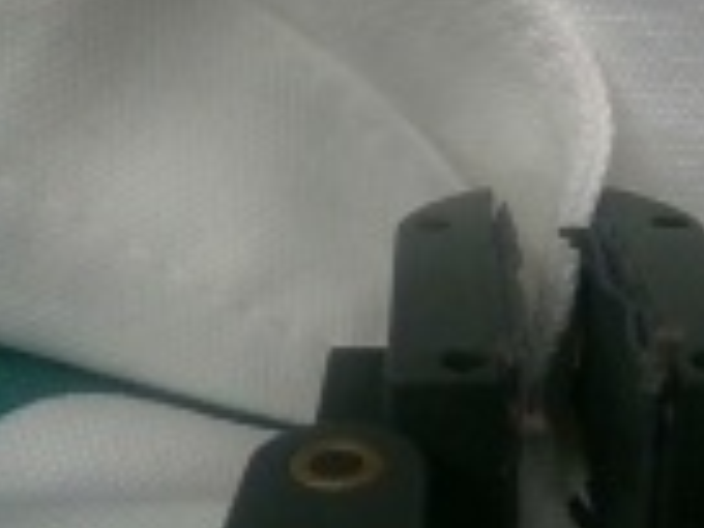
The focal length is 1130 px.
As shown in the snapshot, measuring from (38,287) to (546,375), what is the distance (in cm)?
5.1

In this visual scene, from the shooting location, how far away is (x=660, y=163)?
0.097 meters

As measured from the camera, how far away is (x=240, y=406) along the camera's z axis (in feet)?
0.337

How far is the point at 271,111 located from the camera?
0.316 ft

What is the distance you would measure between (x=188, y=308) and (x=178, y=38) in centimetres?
2.8

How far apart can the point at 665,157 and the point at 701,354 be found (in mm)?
28

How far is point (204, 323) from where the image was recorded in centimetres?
10.5

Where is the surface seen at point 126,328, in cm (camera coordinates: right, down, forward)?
(-2.2, 0.6, 11.5)

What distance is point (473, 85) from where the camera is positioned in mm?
94

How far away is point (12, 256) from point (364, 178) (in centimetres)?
3.6

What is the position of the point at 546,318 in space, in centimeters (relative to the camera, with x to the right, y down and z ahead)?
(1.6, 0.5, 9.4)

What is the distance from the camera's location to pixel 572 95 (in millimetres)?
92

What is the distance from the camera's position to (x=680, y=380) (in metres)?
0.070

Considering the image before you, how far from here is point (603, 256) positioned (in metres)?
0.088

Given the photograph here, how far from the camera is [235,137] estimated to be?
0.319 ft

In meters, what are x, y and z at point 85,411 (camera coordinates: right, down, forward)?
(-0.024, 0.013, 0.104)

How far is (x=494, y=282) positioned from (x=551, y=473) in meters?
0.019
